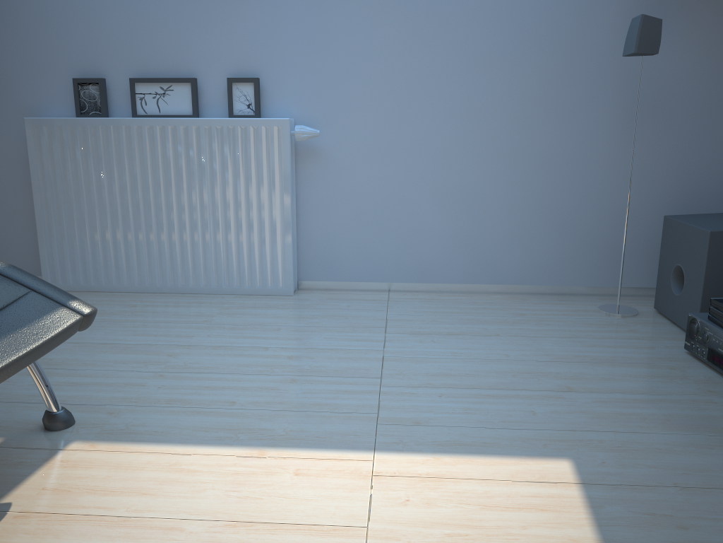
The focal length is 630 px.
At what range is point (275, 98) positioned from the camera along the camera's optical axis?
9.28 feet

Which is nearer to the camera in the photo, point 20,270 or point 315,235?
point 20,270

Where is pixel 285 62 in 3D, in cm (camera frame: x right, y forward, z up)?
(-34, 279, 93)

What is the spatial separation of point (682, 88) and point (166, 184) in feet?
7.56

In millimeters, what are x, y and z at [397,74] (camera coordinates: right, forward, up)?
(158, 2768, 869)

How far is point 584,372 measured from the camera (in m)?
2.00

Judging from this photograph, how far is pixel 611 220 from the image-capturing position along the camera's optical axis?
285cm

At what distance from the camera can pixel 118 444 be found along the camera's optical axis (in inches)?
60.5

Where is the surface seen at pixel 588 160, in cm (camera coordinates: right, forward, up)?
(101, 280, 50)

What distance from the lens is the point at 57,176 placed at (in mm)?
2844

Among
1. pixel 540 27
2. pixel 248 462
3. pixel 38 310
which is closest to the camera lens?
pixel 38 310

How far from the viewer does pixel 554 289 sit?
2.94 meters

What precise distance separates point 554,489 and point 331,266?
70.6 inches

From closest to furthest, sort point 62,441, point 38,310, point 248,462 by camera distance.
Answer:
point 38,310 < point 248,462 < point 62,441

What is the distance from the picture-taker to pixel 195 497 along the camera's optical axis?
1317 mm

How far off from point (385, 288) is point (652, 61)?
1528mm

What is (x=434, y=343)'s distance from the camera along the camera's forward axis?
2.26m

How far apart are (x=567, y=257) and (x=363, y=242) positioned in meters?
0.95

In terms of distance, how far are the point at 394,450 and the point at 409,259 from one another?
1.53 meters

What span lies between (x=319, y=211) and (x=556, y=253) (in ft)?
3.66

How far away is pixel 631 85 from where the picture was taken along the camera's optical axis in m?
2.72

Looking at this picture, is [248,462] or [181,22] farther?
[181,22]
